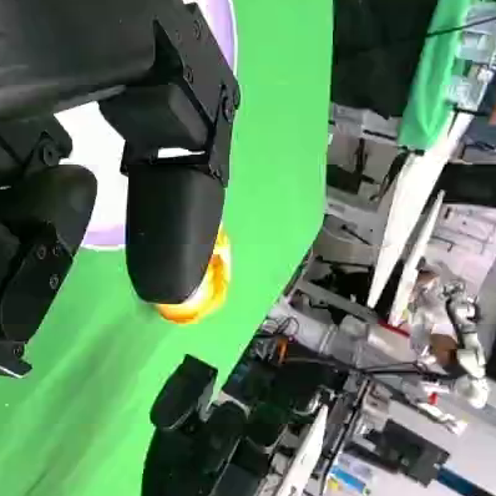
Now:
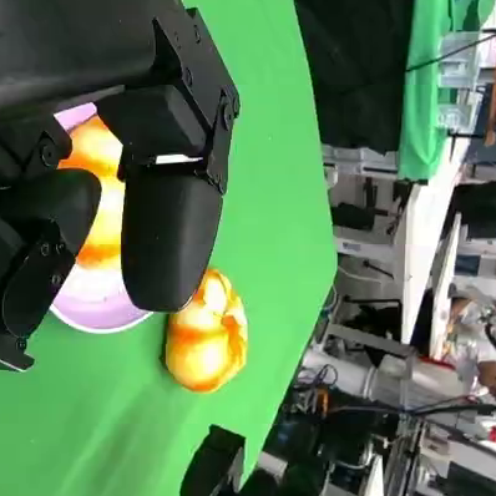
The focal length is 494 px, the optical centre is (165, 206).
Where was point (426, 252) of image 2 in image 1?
[406, 224]
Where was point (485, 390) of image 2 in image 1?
[433, 359]
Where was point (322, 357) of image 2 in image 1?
[286, 309]
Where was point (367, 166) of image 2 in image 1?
[367, 129]
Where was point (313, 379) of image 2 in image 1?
[275, 329]
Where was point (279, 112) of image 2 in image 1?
[296, 56]
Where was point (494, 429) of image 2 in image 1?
[434, 394]
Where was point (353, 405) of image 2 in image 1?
[308, 357]
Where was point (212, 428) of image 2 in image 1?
[186, 357]
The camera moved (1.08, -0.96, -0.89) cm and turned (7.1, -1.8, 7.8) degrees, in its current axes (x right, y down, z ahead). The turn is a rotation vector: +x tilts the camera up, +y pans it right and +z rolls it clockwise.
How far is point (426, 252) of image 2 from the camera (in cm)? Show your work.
Same point in image 1: (406, 224)
Lens distortion: small
Without the rotation = (406, 224) rotated by (-7.1, 1.8, -7.8) degrees = (432, 252)
Parallax in x = 432 − 426 = 6 px, too small to triangulate
Depth by eye ≈ 145.9 cm
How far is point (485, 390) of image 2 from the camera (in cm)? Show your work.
Same point in image 1: (433, 359)
Lens distortion: too large to triangulate
Depth by eye ≈ 265.8 cm
